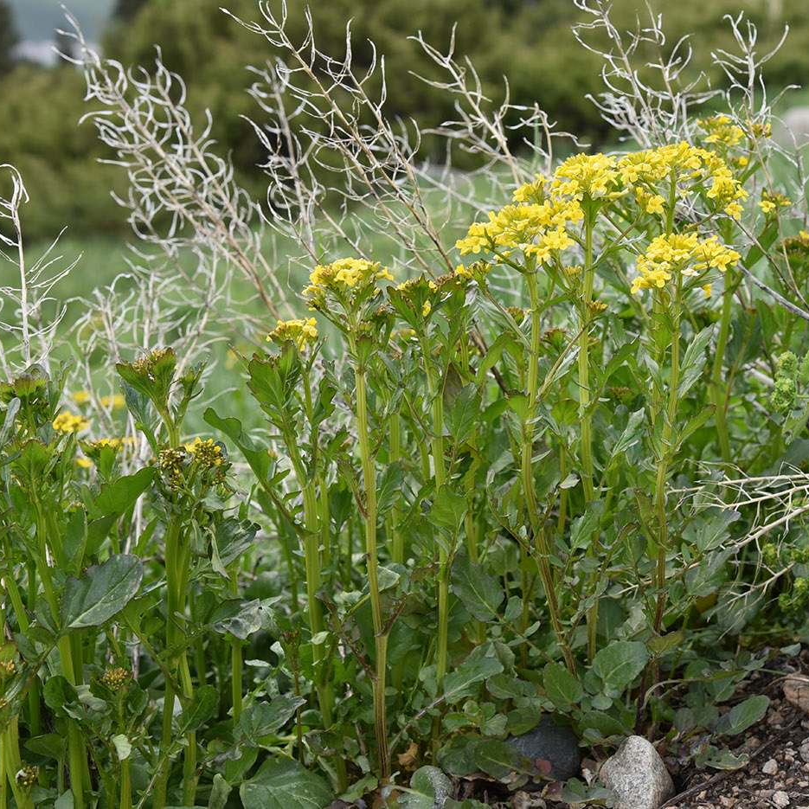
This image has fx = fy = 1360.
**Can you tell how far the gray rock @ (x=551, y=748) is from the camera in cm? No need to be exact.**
In this image, the depth of the gray rock @ (x=551, y=748) is roughly 65 cm.

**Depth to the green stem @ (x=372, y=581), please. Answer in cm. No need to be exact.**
In camera coordinates, the green stem @ (x=372, y=581) has a depth of 59 cm.

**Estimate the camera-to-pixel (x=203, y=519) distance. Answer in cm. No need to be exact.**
In camera coordinates, pixel (x=203, y=519) has a depth of 57 cm.

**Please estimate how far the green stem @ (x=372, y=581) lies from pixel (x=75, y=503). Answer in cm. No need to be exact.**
Pixel (x=75, y=503) lies at a distance from the green stem @ (x=372, y=581) of about 15 cm.

